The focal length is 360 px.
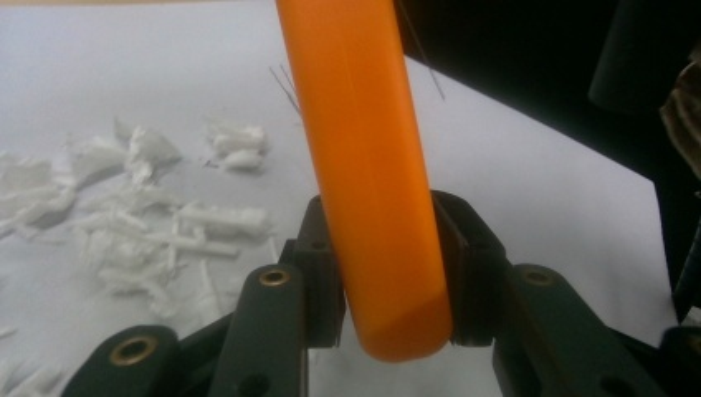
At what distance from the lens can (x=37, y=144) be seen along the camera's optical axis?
17.7cm

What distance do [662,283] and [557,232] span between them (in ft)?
0.24

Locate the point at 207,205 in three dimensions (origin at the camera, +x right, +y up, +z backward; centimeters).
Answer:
(-7.1, -0.4, -17.9)

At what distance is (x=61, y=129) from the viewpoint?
0.19 metres

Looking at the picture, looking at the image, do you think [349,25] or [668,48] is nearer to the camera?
[349,25]

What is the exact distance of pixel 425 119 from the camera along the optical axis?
325mm

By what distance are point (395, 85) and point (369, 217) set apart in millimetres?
27

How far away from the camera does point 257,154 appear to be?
0.716 ft

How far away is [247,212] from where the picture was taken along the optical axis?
0.18 m

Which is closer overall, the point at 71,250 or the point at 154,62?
the point at 71,250

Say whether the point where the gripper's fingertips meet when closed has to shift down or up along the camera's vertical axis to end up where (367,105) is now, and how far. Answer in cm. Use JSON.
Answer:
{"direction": "up", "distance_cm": 2.5}

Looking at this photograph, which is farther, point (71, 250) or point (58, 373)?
point (71, 250)

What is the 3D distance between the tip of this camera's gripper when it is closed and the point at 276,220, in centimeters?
8.7

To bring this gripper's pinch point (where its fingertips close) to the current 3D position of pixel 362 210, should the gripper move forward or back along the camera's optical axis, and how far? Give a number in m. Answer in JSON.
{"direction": "back", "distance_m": 0.039}

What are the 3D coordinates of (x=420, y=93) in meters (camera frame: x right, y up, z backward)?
(0.074, 0.107, -0.368)

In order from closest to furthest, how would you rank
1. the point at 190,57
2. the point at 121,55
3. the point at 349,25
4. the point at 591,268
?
1. the point at 349,25
2. the point at 591,268
3. the point at 121,55
4. the point at 190,57

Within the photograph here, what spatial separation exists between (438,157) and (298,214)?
13.7 centimetres

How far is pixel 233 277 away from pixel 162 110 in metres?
0.14

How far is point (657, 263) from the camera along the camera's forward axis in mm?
254

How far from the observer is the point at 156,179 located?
7.19 inches

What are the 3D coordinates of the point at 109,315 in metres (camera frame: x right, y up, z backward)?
(-0.087, -0.043, -0.129)

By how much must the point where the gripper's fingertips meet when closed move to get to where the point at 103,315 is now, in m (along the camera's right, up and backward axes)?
(-0.099, -0.036, -0.016)

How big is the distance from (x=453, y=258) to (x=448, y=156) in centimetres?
21.9

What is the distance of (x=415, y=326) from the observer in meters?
0.08

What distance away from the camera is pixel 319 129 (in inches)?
2.83

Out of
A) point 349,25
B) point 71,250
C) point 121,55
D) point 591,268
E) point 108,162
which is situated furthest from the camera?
point 121,55
